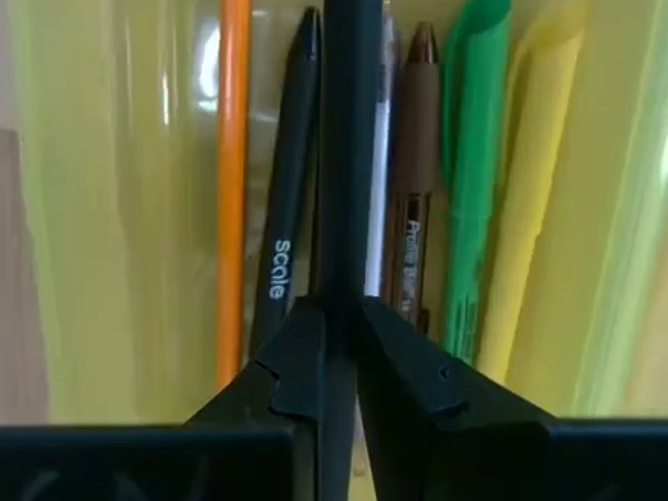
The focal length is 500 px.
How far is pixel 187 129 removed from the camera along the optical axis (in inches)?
5.69

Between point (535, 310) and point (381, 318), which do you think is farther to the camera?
point (535, 310)

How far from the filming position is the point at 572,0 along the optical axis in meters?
0.137

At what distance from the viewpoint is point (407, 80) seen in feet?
0.438

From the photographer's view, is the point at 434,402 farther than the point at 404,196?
No

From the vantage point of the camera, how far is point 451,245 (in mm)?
149

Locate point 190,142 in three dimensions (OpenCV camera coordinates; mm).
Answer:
(-43, -32, 146)

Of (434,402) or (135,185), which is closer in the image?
(434,402)

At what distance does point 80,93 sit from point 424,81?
0.326ft

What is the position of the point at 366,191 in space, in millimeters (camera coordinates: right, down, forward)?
(6, -12, 100)

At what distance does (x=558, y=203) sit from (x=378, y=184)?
53 mm

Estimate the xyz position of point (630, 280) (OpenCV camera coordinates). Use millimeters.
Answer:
(92, 9, 161)

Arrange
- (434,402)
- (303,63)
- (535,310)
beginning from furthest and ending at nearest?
(535,310), (303,63), (434,402)

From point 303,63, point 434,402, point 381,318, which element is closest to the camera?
point 434,402

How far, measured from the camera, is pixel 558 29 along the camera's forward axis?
5.37 inches

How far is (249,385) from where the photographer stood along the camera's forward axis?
66mm

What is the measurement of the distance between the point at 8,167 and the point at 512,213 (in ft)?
0.502

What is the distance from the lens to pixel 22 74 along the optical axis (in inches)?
5.48

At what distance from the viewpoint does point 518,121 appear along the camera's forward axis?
0.141m

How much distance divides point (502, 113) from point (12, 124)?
0.469 feet

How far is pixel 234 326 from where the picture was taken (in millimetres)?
156

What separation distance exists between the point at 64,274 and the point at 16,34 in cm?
7.4

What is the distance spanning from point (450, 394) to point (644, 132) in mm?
122
